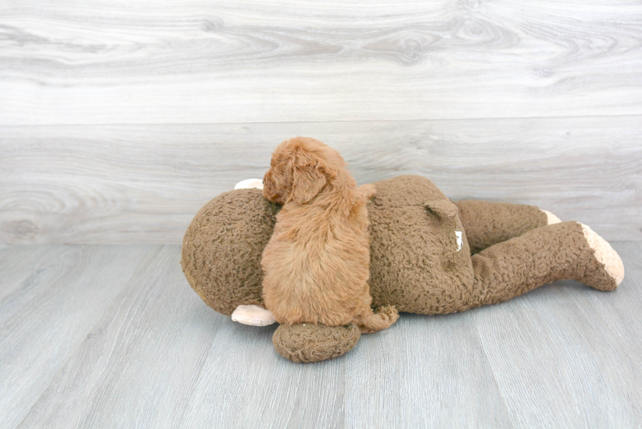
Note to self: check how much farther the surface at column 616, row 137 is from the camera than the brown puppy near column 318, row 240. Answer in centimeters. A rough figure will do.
25 cm
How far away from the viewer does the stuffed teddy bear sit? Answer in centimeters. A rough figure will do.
89 cm
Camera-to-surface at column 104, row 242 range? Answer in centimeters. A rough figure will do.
124 cm
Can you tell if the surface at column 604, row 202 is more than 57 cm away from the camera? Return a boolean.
true
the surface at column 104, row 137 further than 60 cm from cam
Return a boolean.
true
